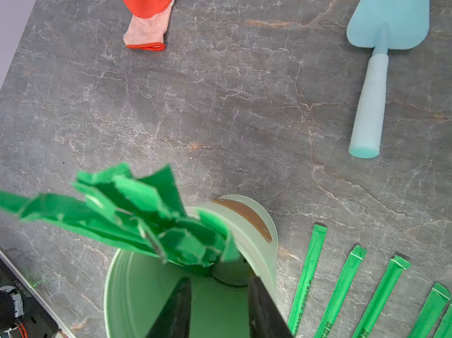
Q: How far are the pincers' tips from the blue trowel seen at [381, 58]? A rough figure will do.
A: about 0.27 meters
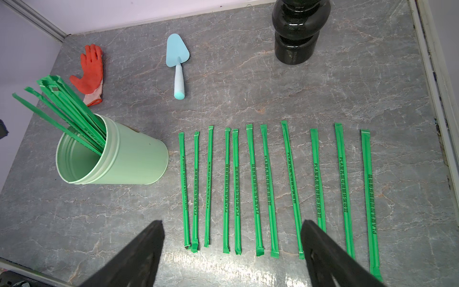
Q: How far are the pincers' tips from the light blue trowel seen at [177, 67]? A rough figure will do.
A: about 0.44 meters
